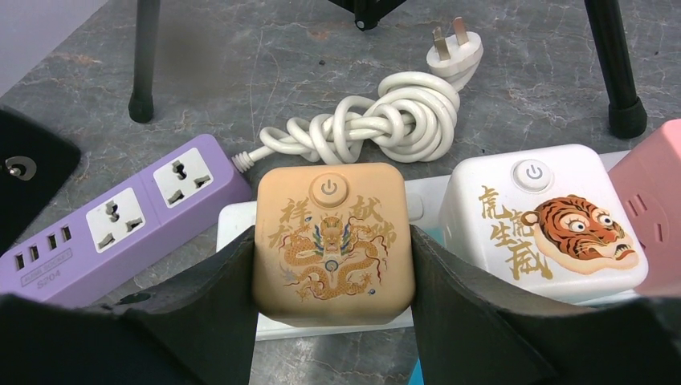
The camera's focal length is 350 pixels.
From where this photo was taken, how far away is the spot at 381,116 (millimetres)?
215 millimetres

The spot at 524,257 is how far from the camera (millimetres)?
120 millimetres

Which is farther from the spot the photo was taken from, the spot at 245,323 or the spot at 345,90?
The spot at 345,90

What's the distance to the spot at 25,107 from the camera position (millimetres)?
325 millimetres

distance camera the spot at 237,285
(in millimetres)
104 millimetres

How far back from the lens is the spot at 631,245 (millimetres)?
117 millimetres

